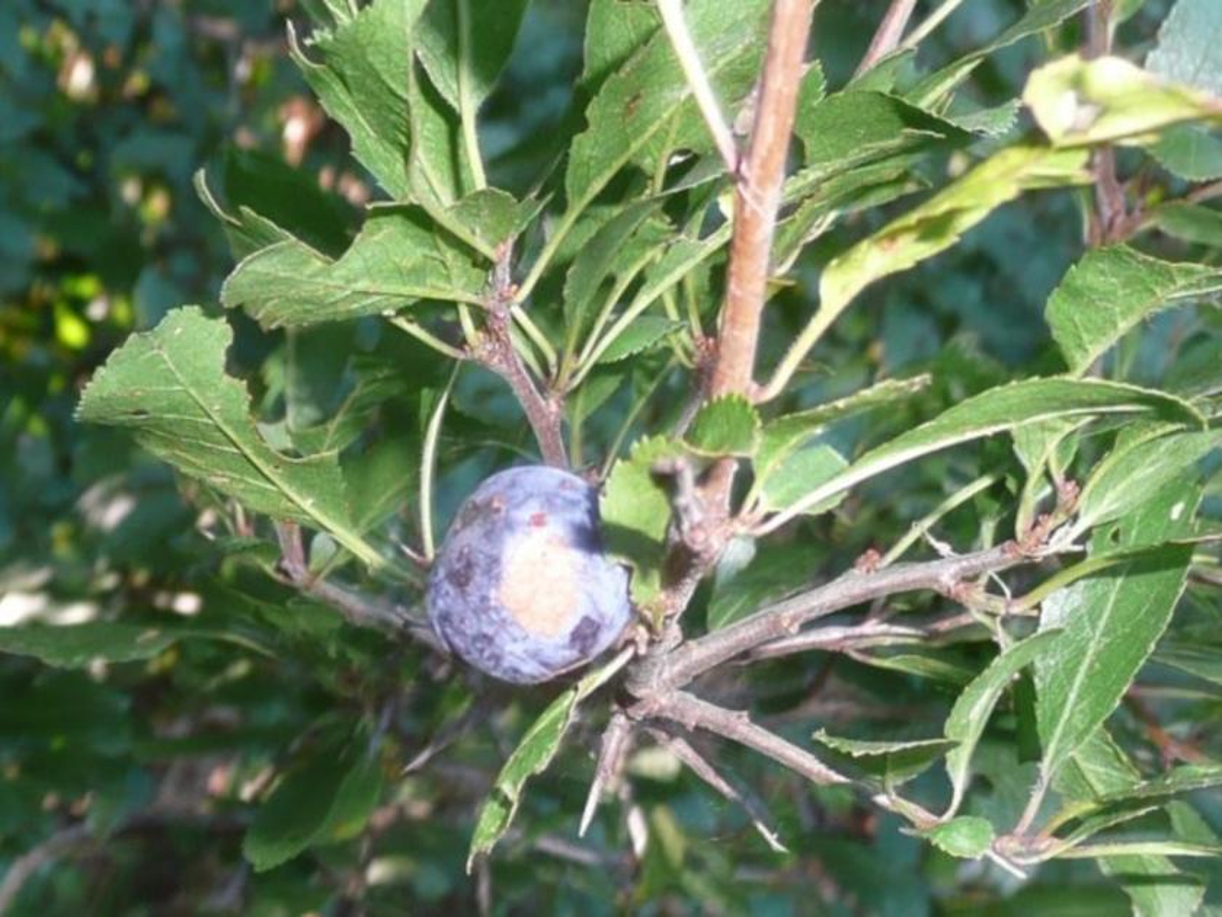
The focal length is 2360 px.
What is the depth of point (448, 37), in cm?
17.1
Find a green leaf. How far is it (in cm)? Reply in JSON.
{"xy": [998, 418], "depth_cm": 16.0}
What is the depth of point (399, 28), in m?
0.156
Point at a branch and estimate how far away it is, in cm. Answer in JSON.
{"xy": [812, 610], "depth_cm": 17.5}
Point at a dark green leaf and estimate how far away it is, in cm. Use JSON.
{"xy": [214, 424], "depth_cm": 17.6}
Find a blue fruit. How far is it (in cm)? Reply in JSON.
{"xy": [527, 577], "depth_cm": 16.9}
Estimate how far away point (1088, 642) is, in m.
0.185
